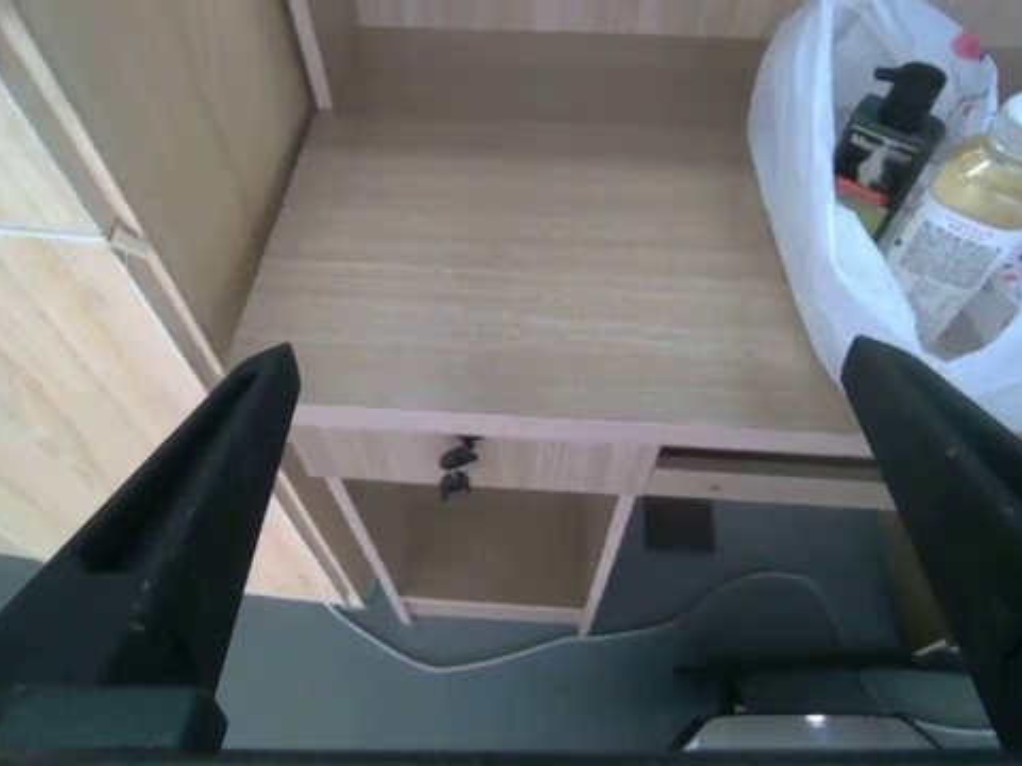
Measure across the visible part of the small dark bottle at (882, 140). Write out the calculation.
Actual span ≈ 6.1 cm
Edge pixels: (848, 121), (924, 163)
Span in pixels = √((924 − 848)² + (163 − 121)²) = 87 px
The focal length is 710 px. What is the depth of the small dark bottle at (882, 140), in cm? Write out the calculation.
Depth = focal length × actual span ÷ span in pixels = 710 × 6.1 ÷ 87 = 49.8 cm
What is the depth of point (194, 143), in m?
0.487
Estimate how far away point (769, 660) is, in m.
1.070
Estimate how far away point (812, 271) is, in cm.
42.5
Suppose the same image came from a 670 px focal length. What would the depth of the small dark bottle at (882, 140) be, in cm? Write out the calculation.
Depth = focal length × actual span ÷ span in pixels = 670 × 6.1 ÷ 87 = 47.0 cm
